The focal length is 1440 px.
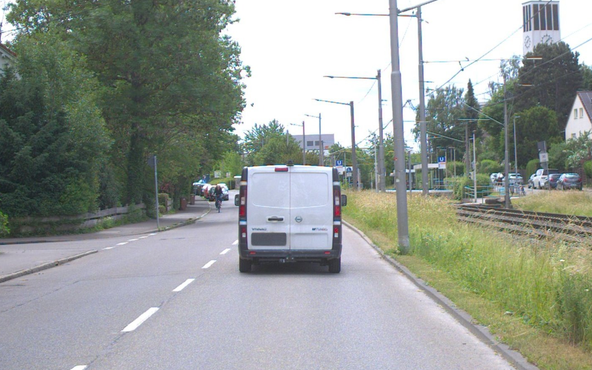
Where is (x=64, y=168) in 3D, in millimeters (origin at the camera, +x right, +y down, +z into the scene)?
(-8815, -633, 55129)

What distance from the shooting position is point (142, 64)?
220ft

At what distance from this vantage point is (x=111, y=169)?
213 feet

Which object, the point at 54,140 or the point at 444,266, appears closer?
the point at 444,266

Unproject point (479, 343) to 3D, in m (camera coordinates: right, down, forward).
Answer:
(1.84, 1.57, 14.34)

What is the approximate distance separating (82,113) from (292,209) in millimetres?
32731

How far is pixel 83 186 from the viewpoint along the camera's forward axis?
54508mm

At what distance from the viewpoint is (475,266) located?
877 inches

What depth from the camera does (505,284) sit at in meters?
18.1

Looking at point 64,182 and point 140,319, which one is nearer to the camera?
point 140,319

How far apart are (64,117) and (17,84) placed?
2220mm

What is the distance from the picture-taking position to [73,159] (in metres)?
55.1

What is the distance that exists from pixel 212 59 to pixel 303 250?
44.8 meters

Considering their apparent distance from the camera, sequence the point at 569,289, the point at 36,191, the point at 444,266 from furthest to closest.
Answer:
the point at 36,191 → the point at 444,266 → the point at 569,289

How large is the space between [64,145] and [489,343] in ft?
135

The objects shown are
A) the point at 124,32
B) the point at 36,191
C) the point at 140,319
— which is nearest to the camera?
the point at 140,319

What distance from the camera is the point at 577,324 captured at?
513 inches

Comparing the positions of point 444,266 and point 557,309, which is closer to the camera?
point 557,309

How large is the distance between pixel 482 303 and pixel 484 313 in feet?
3.44

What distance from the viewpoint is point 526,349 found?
13.0m

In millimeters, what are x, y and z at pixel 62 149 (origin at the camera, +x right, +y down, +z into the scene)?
(-8742, -1306, 54100)

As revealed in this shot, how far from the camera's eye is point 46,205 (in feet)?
176

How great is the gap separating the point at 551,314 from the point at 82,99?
4271 cm
